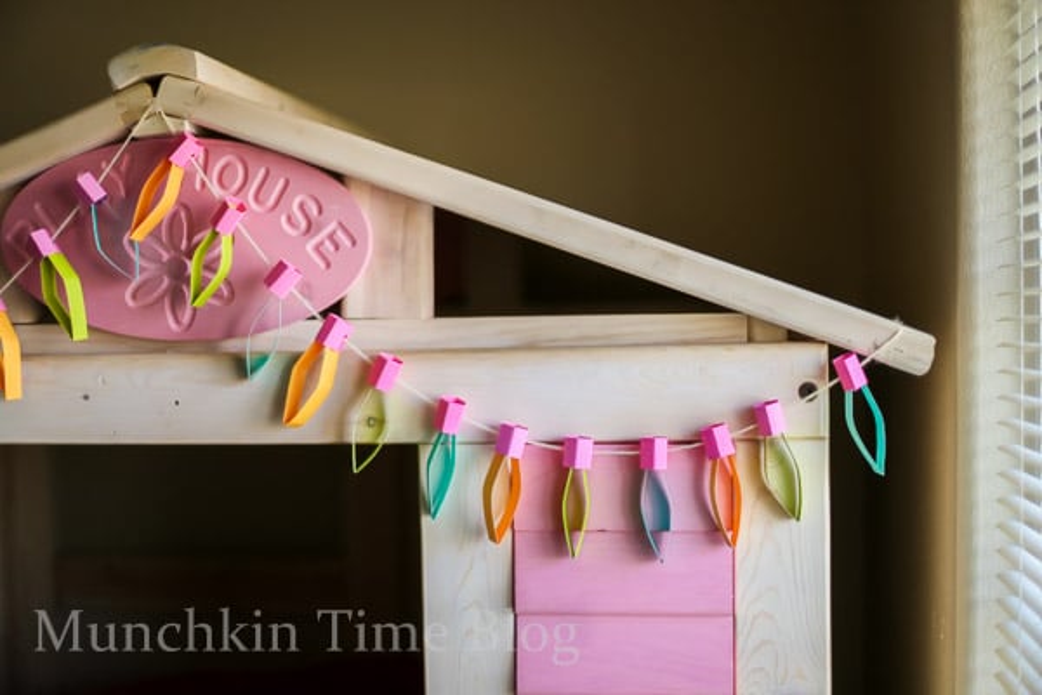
- Is the wooden slat seen at (554, 223) at less than 2.2 m from the camera? (Y/N)
- Y.
- Estimate how far from the lens the pink painted panel seen at (624, 575) is. Give it in m.
- 1.44 m.
- What's the depth of the spot at pixel (398, 315) in this frame? Give it in m.
- 1.46 m.
- Say the depth of the spot at pixel (817, 464). Give it in m.
- 1.41 m.
- Depth to the spot at pixel (617, 450), please. Give it in m.
- 1.43 m.
